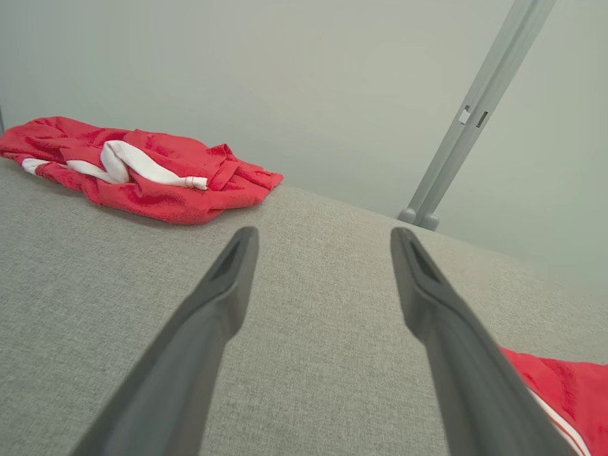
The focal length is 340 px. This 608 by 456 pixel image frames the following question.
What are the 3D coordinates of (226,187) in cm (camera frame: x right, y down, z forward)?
(-7.8, -4.1, 33.8)

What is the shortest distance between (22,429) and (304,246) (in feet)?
0.745

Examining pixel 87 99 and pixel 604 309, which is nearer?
pixel 604 309

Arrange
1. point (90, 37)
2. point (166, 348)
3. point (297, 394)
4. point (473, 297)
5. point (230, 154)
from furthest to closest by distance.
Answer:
point (90, 37) > point (230, 154) > point (473, 297) > point (297, 394) > point (166, 348)

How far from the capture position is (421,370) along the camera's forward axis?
0.242 m

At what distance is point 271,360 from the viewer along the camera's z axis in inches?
8.51

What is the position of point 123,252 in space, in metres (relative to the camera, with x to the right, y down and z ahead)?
(-0.136, 0.018, 0.254)

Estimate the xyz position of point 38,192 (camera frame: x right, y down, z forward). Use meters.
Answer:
(-0.226, -0.030, 0.284)

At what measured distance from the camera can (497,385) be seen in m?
0.062

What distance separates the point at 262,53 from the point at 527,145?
56.7 cm

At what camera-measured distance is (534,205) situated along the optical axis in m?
0.747

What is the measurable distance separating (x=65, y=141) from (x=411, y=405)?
0.373m

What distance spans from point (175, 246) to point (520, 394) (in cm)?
25.8

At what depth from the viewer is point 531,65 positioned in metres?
0.592

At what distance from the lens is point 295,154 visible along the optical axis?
0.709 m

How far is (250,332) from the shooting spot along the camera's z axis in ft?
0.748

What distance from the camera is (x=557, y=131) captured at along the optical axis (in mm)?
653

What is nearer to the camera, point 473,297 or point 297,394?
point 297,394

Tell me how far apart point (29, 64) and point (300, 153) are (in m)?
0.552

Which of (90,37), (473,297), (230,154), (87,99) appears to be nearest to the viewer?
(473,297)

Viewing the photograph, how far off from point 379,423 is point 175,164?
0.882 feet

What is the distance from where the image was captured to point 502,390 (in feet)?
0.199

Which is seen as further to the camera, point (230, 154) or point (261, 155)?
point (261, 155)
